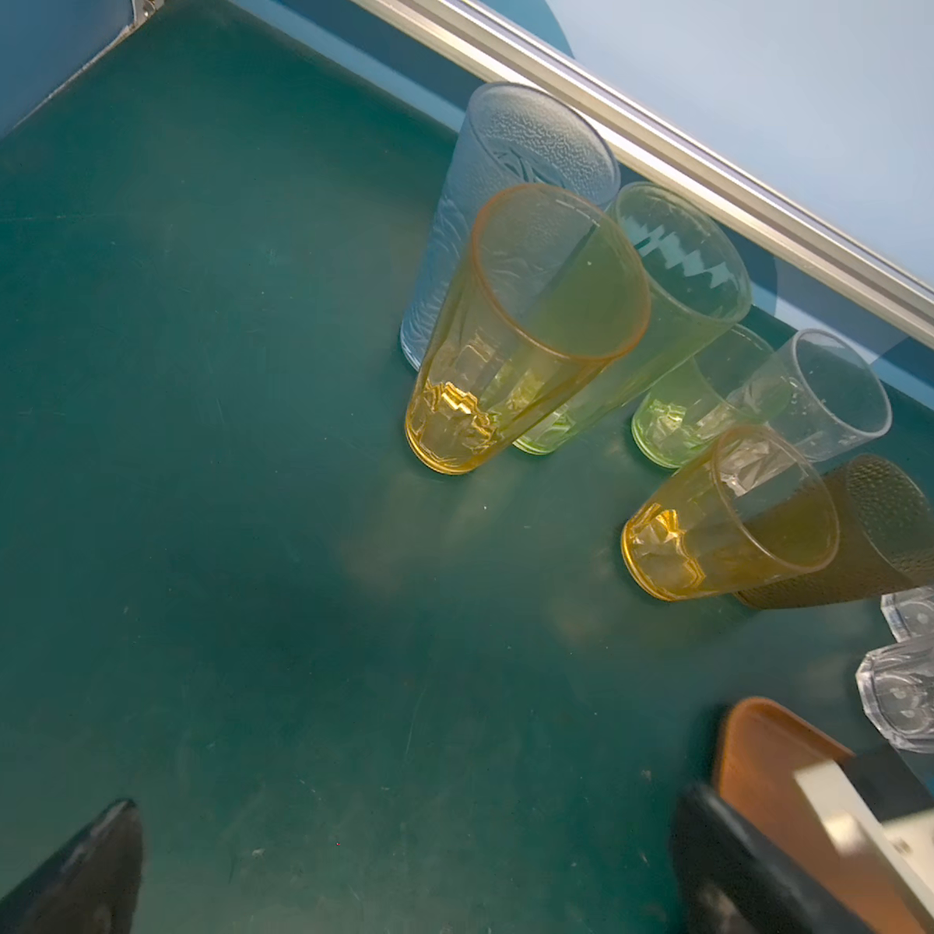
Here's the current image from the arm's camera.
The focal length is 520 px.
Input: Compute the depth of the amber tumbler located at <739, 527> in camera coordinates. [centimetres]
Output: 26.6 centimetres
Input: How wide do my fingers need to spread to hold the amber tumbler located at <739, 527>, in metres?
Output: 0.075 metres
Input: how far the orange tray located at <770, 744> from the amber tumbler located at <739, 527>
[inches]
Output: 5.9 inches
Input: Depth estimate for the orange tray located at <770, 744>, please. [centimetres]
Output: 32.4 centimetres
